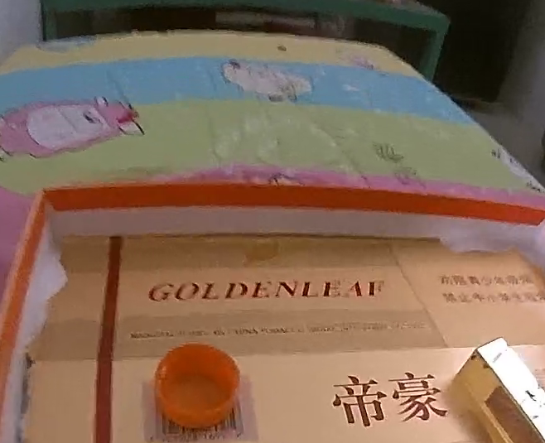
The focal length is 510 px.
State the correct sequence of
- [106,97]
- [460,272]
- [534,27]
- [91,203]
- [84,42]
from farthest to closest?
1. [534,27]
2. [84,42]
3. [106,97]
4. [460,272]
5. [91,203]

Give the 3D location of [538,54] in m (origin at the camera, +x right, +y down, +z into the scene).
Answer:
(1.196, -0.839, 2.046)

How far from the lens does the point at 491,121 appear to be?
83.09 inches

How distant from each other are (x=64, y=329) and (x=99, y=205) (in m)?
0.071

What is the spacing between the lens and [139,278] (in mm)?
234

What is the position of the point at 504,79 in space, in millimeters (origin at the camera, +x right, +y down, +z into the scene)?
(1072, -721, 2182)

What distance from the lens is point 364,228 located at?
0.918 feet

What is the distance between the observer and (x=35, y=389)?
0.554 ft

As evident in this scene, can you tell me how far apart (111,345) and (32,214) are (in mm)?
74

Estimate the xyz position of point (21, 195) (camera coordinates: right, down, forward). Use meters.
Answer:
(-0.153, -0.023, 0.287)

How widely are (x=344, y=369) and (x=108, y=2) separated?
2.839ft

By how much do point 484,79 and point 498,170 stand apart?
6.568 feet

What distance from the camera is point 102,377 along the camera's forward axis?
17.9 centimetres

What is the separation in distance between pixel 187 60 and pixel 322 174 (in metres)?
0.259

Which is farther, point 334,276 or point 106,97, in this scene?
point 106,97

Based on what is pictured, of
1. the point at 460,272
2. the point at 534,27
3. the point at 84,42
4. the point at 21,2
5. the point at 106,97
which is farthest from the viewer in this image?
the point at 534,27

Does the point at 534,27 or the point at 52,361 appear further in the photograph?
the point at 534,27

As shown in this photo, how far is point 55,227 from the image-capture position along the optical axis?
0.243m

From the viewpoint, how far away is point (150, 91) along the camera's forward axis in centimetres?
43.5

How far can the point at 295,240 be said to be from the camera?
0.898 ft

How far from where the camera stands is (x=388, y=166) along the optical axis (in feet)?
1.217

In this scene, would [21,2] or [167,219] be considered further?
[21,2]

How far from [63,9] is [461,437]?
0.936 meters
